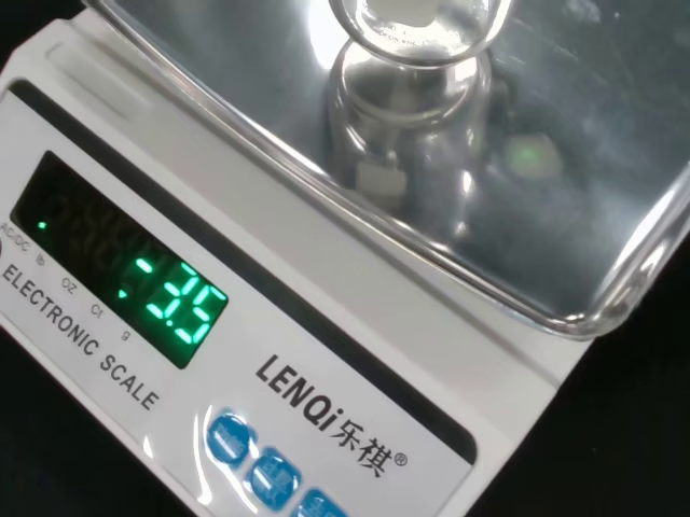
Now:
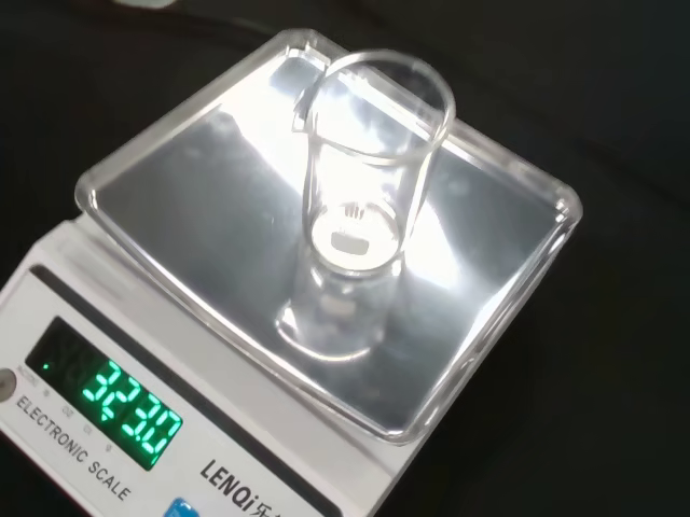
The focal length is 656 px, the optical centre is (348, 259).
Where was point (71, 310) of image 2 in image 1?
[68, 143]
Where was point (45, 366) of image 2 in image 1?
[41, 225]
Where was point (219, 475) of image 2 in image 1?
[283, 377]
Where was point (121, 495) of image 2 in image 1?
[145, 403]
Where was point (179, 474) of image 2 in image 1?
[226, 374]
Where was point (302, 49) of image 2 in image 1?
out of view
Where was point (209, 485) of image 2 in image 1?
[269, 391]
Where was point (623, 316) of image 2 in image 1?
out of view
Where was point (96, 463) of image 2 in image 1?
[110, 357]
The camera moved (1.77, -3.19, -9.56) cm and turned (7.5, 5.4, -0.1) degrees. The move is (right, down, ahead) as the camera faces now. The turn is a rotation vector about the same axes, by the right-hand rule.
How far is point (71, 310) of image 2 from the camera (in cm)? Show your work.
In image 1: (68, 143)
Lens distortion: small
With the camera's turn undone = (68, 143) rotated by (-7.5, -5.4, 0.1) degrees = (-3, 226)
Shift in y = 226 - 310 = -84 px
Pixels from centre = 226 - 259 = -33 px
Depth = (focal length · move down - pixels from centre · move ahead) / shift = (656 · (-3.19) - (-33) · (-9.56)) / (-84) = (-2092.64 - 315.48) / (-84) = -2408.12 / (-84) = 28.7 cm
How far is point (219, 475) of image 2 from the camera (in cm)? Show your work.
In image 1: (283, 377)
Lens distortion: small
With the camera's turn undone = (283, 377) rotated by (-7.5, -5.4, 0.1) degrees = (216, 471)
Shift in y = 471 - 475 = -4 px, too small to triangulate
Depth ≈ 26.5 cm
